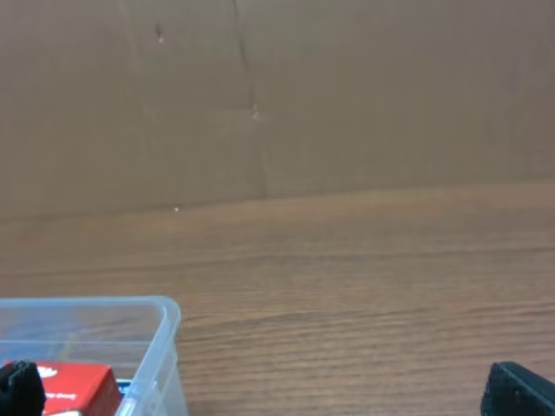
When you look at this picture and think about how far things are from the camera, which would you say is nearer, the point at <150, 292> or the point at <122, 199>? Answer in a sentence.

I'd say the point at <150, 292>.

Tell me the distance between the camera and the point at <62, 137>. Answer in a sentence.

The camera is 0.630 m from the point at <62, 137>.

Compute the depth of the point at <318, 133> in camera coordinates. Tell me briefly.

Estimated at 0.597 m.

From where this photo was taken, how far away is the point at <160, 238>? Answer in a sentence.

It's 0.581 m away.

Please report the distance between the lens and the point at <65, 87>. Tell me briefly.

Depth: 0.599 m.

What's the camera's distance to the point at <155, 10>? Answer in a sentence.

It's 0.549 m away.

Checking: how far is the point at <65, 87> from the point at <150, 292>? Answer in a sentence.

I get 0.315 m.

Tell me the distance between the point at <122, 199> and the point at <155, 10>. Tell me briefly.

Roughly 0.262 m in a straight line.

